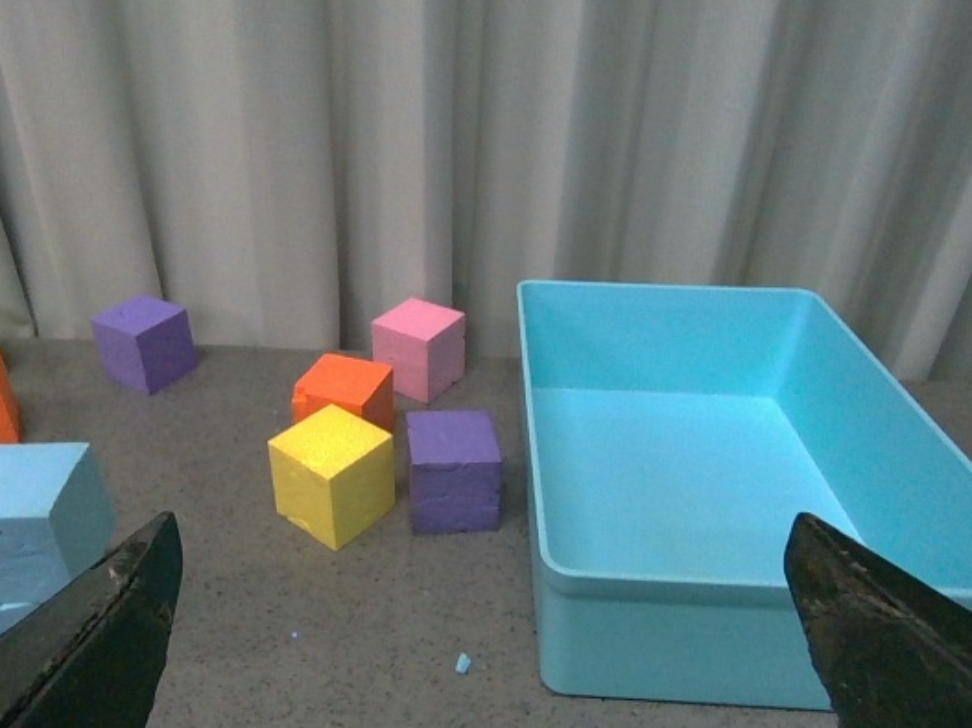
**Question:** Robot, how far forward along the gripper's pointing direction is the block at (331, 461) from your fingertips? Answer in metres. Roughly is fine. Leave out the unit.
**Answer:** 0.30

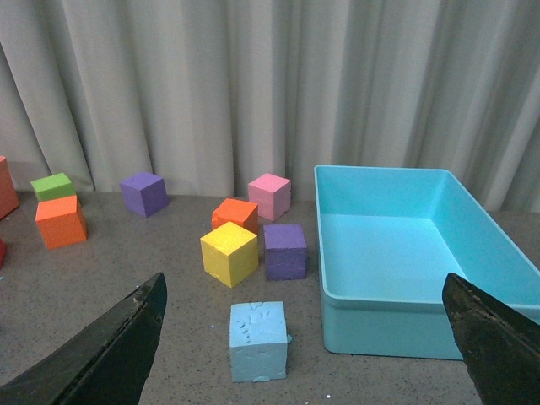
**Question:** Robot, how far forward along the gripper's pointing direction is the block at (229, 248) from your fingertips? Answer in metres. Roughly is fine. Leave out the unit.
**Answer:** 0.30

